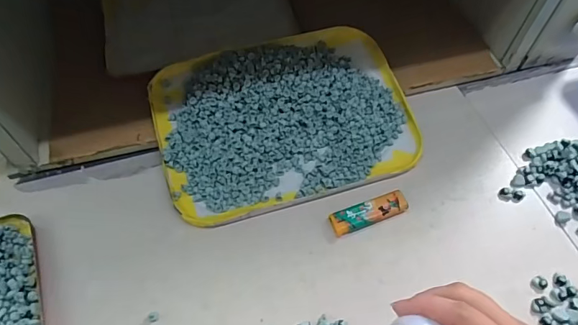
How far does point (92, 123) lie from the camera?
612 millimetres

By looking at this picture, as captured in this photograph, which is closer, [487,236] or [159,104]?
[487,236]

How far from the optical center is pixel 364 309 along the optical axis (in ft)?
1.202

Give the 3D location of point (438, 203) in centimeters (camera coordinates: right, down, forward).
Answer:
(15.2, 4.2, 42.3)

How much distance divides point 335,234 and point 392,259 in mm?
57

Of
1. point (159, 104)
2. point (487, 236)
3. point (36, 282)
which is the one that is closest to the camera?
point (36, 282)

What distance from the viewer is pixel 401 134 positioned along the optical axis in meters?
0.464

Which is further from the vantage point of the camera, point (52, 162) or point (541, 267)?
point (52, 162)

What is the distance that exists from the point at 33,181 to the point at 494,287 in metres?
0.475

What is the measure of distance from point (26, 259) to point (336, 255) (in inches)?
11.26

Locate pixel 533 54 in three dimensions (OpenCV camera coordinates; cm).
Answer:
(30.4, -13.4, 51.5)

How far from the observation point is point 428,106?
49.1 cm

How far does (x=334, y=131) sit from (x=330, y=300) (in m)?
0.179

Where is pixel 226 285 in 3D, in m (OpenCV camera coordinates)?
(-0.057, 0.112, 0.378)

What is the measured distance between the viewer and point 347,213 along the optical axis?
40.9 centimetres

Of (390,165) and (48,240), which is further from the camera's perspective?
(390,165)

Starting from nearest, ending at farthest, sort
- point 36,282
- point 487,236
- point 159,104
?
point 36,282 → point 487,236 → point 159,104

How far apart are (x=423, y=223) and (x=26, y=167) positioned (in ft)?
1.351

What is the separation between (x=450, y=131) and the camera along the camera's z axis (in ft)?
1.567

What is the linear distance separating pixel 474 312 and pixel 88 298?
312 mm

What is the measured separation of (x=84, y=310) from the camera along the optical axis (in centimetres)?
36.1

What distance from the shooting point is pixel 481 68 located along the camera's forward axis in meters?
0.518

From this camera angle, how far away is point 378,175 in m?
0.441
